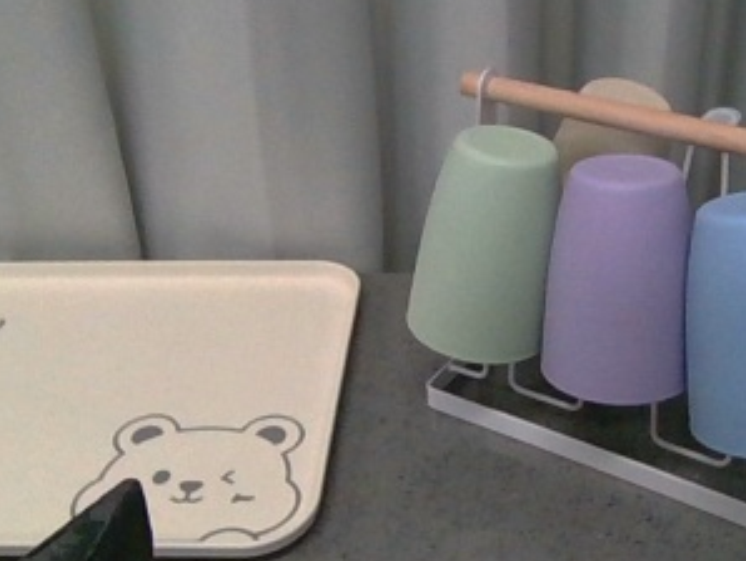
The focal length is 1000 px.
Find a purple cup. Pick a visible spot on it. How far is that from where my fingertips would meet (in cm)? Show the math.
Where the fingertips would meet: at (535, 506), depth ≈ 10.0 cm
Purple cup: at (619, 246), depth ≈ 45.6 cm
Ahead = object depth - fingertip depth = 45.6 - 10.0 = 35.6 cm
Right of the fingertips ≈ 6.6 cm
Down from the fingertips ≈ -3.9 cm
Total distance = sqrt(ahead^2 + right^2 + down^2) = sqrt(35.6^2 + 6.6^2 + (-3.9)^2) = 36.4 cm
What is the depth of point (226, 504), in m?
0.507
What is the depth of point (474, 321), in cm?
51.0
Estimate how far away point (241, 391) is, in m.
0.590
